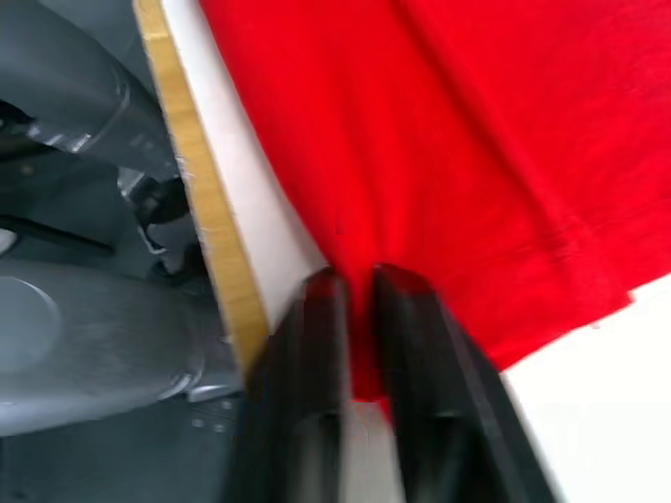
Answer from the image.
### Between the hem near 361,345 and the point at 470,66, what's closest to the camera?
The hem near 361,345.

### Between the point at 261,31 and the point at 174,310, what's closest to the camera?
The point at 261,31.

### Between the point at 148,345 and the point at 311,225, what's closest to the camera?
The point at 311,225.

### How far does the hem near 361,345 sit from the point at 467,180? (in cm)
5.3 centimeters.

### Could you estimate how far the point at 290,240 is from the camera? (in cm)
10.4 centimeters.

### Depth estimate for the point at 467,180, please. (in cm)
11.0 centimeters.

